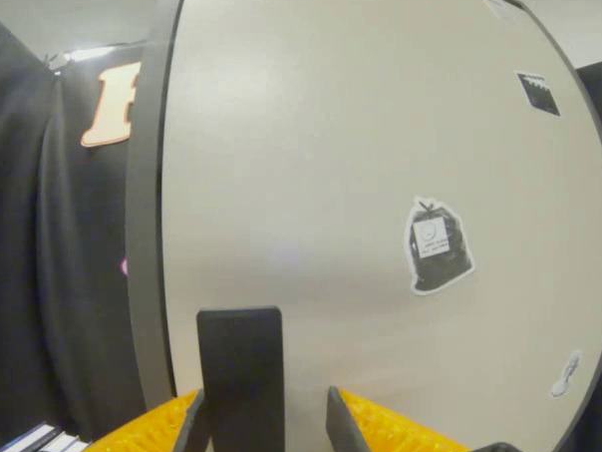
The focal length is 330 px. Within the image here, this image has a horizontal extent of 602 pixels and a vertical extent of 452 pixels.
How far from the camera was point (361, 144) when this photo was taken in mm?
155

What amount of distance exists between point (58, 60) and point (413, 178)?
1278mm

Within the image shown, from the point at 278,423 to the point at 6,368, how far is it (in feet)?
2.65

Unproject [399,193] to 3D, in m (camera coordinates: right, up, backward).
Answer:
(0.048, 0.019, -0.154)

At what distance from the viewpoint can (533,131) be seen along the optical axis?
0.576ft

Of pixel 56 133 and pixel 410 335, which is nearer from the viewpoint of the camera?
pixel 410 335

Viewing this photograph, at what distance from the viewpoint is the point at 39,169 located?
69.0cm

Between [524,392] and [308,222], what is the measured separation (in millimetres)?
192

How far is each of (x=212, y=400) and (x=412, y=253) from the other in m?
0.12

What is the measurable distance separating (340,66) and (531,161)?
137 mm

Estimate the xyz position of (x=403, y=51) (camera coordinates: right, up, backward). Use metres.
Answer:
(0.065, 0.126, -0.169)

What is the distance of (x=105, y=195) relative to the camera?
0.68m

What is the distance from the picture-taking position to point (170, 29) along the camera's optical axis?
151 mm

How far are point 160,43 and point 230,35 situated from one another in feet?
0.13

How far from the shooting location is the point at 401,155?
0.16 metres

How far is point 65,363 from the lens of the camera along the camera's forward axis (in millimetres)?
576

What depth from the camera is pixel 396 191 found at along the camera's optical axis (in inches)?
6.08

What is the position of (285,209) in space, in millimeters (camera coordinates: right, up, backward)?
(-7, 9, -146)

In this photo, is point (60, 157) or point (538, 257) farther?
point (60, 157)

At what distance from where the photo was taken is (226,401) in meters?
0.11

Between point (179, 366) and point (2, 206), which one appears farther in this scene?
point (2, 206)
